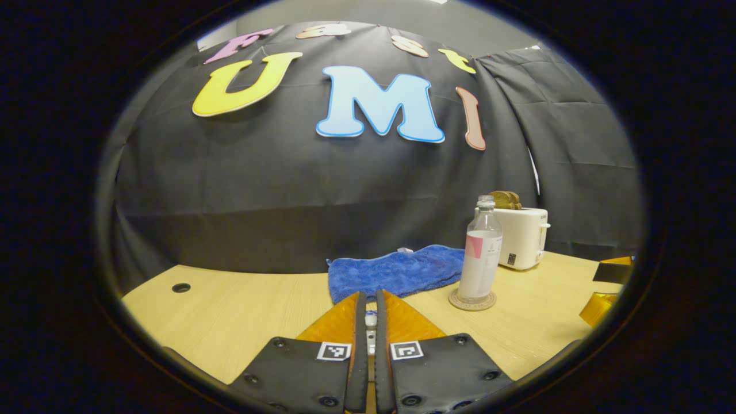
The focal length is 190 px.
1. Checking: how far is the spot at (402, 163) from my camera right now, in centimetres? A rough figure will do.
Close to 47 cm.
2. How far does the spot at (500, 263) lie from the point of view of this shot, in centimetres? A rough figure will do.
It's roughly 38 cm from the lens.
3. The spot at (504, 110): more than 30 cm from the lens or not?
Yes
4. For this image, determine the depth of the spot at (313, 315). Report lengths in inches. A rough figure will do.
The depth is 10 in.
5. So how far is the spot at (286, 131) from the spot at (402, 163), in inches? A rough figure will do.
It's about 13 in.
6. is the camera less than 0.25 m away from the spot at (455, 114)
No
